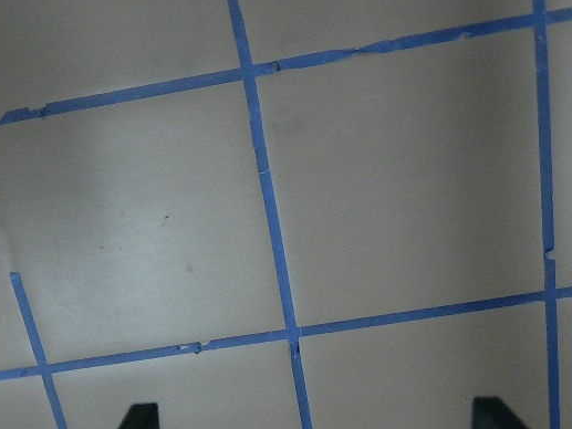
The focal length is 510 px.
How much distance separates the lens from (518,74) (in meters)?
0.43

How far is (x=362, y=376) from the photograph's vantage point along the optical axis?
496 mm

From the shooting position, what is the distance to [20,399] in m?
0.51

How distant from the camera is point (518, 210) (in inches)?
17.98

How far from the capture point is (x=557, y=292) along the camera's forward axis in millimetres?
474

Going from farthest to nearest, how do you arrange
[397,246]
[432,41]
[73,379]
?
[73,379] → [397,246] → [432,41]

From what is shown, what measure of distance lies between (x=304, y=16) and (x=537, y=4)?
0.608 feet

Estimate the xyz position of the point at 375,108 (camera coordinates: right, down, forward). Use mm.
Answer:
(75, -89, 437)

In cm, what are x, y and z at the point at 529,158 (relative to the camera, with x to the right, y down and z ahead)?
(20.8, -4.8, 44.6)

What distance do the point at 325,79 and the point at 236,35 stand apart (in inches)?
3.21

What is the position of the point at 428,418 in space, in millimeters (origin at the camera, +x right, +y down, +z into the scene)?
(141, 202, 506)

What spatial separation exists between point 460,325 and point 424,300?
44 mm

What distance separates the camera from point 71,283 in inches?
18.73

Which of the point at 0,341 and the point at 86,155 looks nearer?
the point at 86,155

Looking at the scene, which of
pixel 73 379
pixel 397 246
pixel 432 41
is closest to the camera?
pixel 432 41

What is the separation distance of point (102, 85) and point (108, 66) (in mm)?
17

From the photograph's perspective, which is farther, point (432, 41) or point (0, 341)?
point (0, 341)

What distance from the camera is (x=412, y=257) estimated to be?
467 millimetres

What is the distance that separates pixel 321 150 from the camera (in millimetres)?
446

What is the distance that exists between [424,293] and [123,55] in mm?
336

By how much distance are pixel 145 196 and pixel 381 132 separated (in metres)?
0.21

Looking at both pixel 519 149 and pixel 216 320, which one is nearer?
pixel 519 149

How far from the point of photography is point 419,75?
431mm
